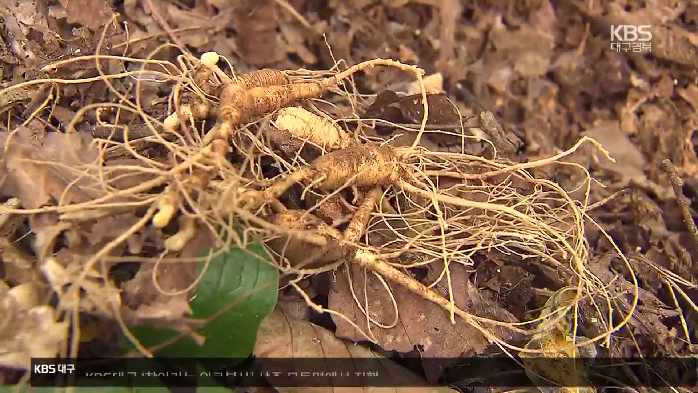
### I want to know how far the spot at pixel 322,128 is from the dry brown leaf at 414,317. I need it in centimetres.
8.8 cm

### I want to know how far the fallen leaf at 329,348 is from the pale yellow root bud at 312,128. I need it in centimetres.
9.1 cm

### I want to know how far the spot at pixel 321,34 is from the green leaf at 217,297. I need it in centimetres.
18.1 cm

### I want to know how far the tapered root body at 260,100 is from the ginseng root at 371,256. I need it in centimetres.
7.5 cm

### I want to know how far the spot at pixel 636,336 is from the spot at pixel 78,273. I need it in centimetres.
23.9 cm

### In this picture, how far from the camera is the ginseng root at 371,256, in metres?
0.260 m

